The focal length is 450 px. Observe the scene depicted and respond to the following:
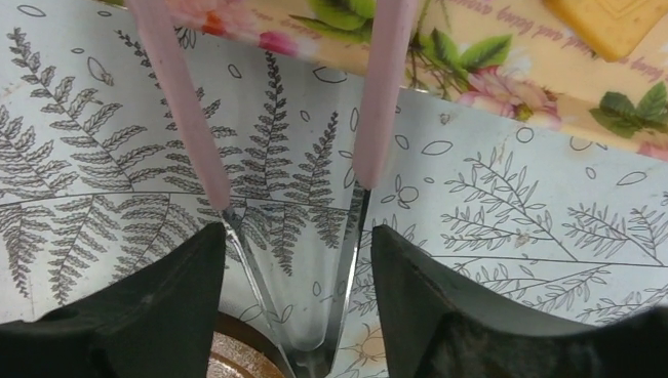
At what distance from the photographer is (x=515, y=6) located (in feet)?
0.45

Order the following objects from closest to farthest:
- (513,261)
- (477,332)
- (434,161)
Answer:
(477,332)
(434,161)
(513,261)

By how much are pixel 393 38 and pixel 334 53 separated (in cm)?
1.9

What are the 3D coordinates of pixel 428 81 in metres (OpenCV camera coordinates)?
(0.027, -0.031, 0.128)

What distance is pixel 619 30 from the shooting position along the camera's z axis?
0.14 m

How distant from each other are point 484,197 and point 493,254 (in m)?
0.03

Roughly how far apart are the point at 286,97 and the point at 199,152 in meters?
0.03

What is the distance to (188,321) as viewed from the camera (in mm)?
104

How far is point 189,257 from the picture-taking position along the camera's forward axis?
10.8 cm

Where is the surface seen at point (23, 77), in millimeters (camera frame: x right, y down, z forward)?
(-90, -32, 120)

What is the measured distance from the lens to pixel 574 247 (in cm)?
18.2

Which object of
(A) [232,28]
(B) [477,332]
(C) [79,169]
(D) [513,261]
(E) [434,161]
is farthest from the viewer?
(D) [513,261]

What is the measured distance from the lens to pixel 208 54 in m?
0.13

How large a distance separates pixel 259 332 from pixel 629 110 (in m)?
0.15

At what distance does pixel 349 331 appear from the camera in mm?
177

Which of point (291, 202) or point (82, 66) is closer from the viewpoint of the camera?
point (82, 66)

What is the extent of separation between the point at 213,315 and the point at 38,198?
0.222 ft

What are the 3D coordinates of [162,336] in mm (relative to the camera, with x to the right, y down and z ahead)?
(-34, 29, 85)

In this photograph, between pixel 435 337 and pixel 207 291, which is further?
pixel 207 291

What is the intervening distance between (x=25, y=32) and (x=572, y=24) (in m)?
0.16

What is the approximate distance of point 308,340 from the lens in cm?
17.5

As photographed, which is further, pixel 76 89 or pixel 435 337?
pixel 76 89

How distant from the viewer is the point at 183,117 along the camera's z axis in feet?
0.40
